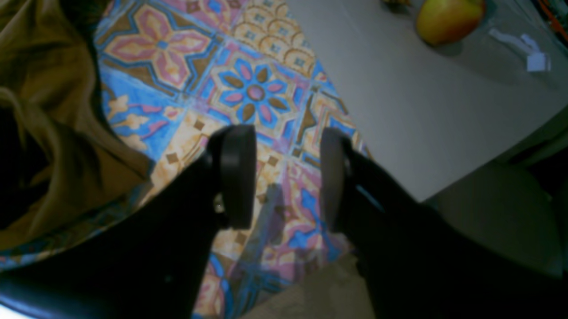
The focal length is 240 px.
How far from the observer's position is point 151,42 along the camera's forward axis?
205mm

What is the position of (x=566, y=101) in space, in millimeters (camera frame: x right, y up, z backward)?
(488, 100, -409)

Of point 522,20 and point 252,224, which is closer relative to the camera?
point 252,224

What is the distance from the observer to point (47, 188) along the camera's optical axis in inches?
5.66

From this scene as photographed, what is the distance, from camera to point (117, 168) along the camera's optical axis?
156 millimetres

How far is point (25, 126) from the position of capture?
13.1 cm

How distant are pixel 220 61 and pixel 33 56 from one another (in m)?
0.128

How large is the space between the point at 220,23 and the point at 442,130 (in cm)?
26.7

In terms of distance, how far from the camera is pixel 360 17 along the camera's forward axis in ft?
0.998

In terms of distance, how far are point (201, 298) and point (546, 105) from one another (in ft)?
1.807

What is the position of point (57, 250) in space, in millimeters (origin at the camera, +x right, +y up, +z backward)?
(-131, -53, -139)

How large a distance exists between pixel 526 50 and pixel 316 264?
0.556m

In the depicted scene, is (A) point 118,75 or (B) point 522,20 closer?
(A) point 118,75

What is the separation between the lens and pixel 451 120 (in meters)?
0.289

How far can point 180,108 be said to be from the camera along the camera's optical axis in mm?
193

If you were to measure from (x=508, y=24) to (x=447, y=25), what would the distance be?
27.9 centimetres

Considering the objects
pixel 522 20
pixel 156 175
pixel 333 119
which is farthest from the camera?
pixel 522 20

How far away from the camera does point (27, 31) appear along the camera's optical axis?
16.4cm

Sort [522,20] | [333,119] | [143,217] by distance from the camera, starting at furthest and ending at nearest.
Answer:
[522,20], [333,119], [143,217]

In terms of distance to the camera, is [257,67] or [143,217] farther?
[257,67]

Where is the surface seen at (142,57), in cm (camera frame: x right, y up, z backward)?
(-11.5, 8.3, -19.8)

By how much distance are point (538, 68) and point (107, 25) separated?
637 mm

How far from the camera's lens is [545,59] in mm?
443
